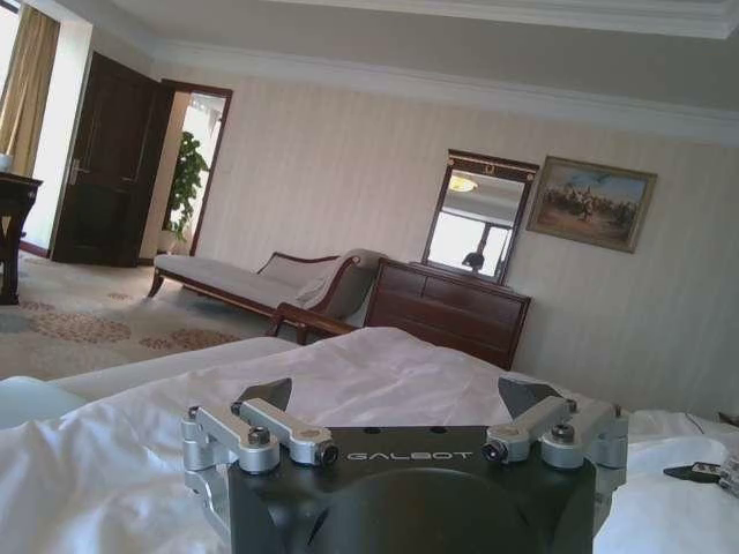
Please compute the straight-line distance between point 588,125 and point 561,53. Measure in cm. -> 72 cm
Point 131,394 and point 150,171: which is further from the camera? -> Point 150,171
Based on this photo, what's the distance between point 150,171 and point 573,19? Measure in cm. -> 413 cm
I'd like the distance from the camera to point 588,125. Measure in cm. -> 345 cm
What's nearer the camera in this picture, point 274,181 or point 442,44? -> Point 442,44
